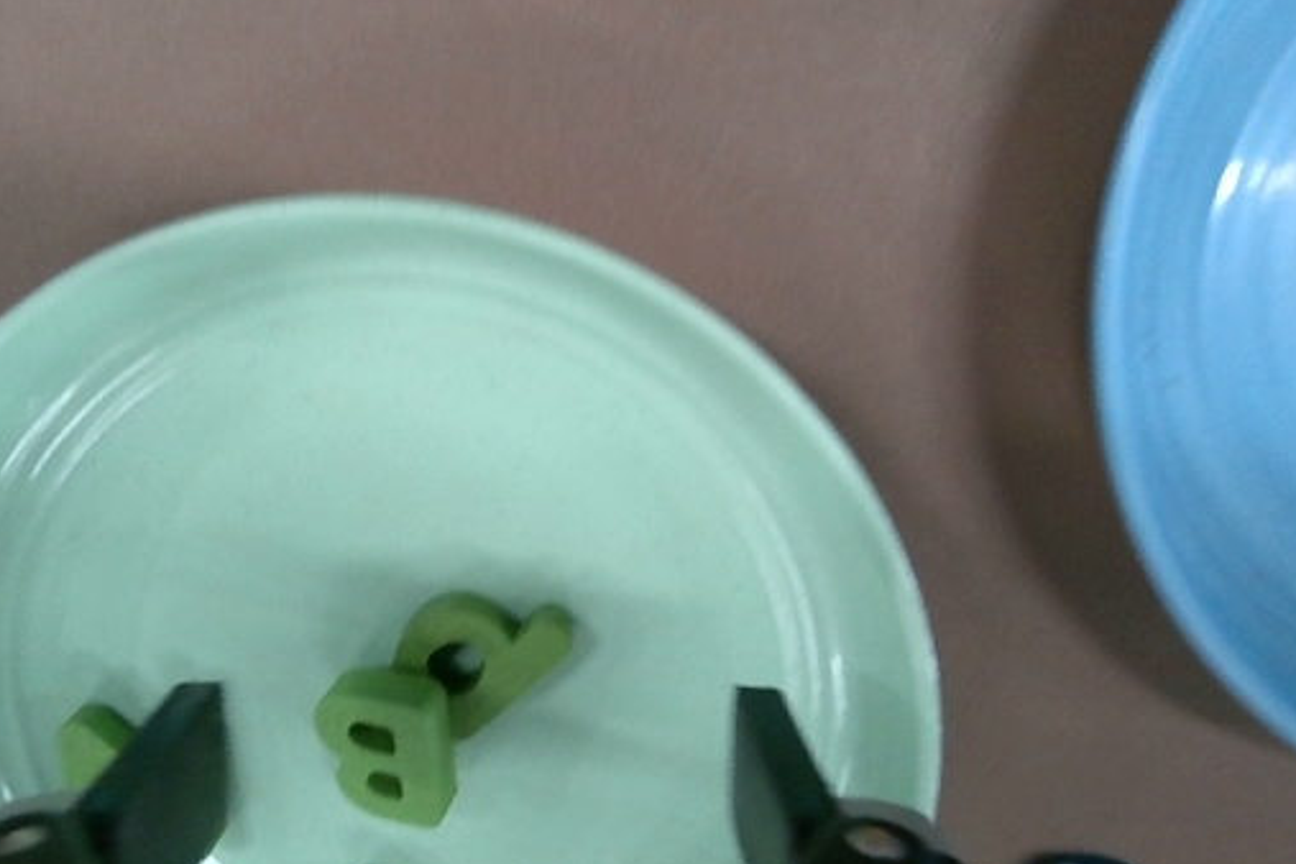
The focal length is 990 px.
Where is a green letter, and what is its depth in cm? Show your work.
Location: (382, 719)
Endpoints: (331, 747), (451, 747)
Span in the image = 451 - 331 = 120 px
True span ~ 2.4 cm
Distance from the camera = focal length * true span / span in the image = 990 * 2.4 / 120 = 19.8 cm
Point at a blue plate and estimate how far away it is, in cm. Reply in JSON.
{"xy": [1223, 302], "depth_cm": 17.1}
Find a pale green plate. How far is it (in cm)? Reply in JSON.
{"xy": [285, 420], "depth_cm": 18.9}
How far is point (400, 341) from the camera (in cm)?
18.3
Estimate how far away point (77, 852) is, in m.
0.107
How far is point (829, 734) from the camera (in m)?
0.187
